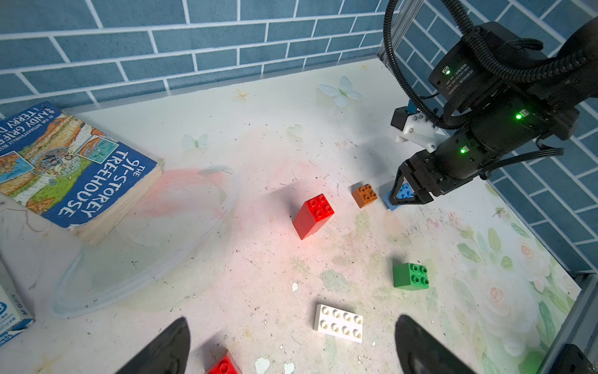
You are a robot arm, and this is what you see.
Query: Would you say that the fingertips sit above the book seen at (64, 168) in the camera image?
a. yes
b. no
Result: b. no
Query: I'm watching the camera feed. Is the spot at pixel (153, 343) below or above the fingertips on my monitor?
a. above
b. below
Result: b. below
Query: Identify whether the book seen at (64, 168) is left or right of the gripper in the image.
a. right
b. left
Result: b. left
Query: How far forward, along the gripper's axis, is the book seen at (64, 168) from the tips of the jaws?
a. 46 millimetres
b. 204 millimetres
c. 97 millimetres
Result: b. 204 millimetres
